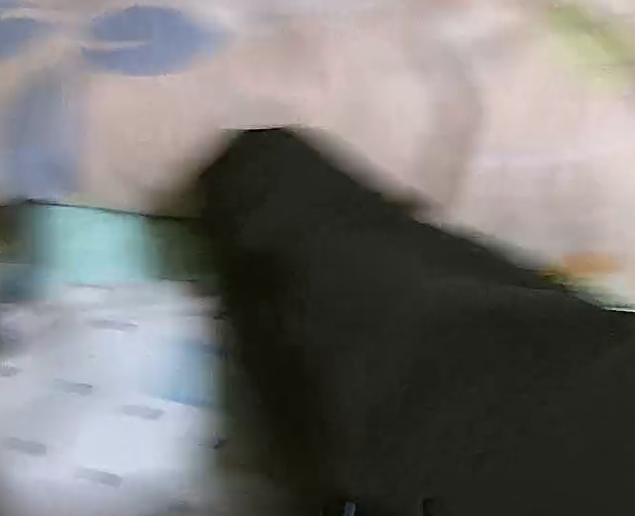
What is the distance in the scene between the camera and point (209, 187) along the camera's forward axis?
0.866 ft

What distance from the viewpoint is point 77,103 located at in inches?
10.46

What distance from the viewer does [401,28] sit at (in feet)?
1.098

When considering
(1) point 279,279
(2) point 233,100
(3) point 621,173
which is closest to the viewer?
(1) point 279,279

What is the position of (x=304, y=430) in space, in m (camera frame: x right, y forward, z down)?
(-0.004, 0.215, 0.053)

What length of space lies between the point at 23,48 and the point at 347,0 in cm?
15.2

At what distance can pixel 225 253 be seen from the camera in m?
0.249

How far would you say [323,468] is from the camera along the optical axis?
208 mm

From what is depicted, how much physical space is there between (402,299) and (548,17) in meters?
0.233

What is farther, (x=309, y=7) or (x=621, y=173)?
(x=621, y=173)

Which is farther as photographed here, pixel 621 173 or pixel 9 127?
pixel 621 173

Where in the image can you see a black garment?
[457,356]

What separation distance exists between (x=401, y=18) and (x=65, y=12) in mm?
159

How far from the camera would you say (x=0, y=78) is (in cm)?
26.1

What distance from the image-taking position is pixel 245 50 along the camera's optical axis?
299 millimetres

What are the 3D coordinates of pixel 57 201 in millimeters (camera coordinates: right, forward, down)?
(-97, 255, -23)

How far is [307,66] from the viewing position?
12.16 inches

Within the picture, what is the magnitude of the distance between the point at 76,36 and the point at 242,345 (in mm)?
149
